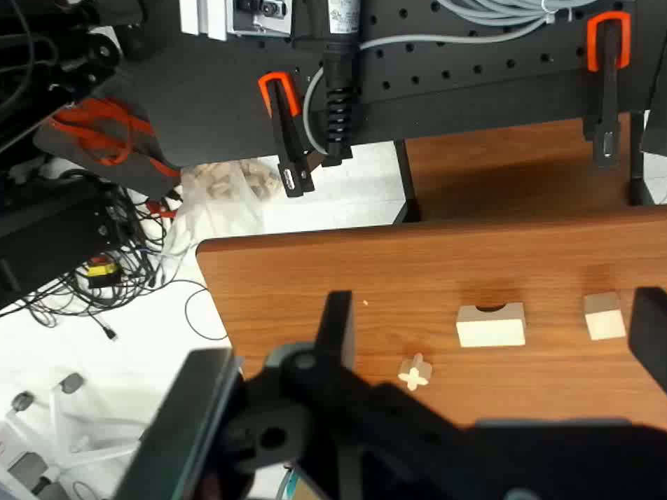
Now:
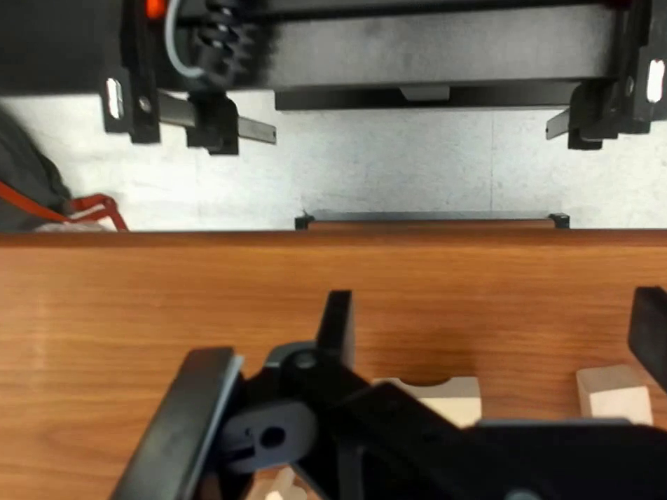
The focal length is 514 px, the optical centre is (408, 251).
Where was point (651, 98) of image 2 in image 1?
[606, 154]
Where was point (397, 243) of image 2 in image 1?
[464, 231]
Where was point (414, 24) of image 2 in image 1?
[457, 97]
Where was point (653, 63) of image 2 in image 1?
[606, 134]
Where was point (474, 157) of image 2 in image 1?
hidden
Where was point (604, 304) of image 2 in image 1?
[598, 258]
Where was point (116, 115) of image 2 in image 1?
[291, 187]
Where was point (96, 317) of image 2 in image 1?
[297, 282]
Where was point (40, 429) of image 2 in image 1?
[279, 339]
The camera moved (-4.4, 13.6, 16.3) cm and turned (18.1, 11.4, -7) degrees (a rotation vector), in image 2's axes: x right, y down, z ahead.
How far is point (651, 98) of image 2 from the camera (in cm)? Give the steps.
In image 1: (606, 154)
Lens distortion: small
Corrected for the turn = (606, 154) rotated by (-18.1, -11.4, 7) degrees = (495, 336)
Parallax in y = 336 - 98 = 238 px
Pixels from centre = 336 - 251 = 85 px
Depth = (focal length * move down - pixels from centre * move ahead) / parallax = (514 * 13.6 - 85 * 16.3) / 238 = (6990.4 - 1385.5) / 238 = 5604.9 / 238 = 23.5 cm
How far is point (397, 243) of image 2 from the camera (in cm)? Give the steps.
In image 1: (464, 231)
Lens distortion: small
Corrected for the turn = (464, 231) rotated by (-18.1, -11.4, 7) degrees = (353, 398)
Parallax in y = 398 - 243 = 155 px
Pixels from centre = 398 - 251 = 147 px
Depth = (focal length * move down - pixels from centre * move ahead) / parallax = (514 * 13.6 - 147 * 16.3) / 155 = (6990.4 - 2396.1) / 155 = 4594.3 / 155 = 29.6 cm
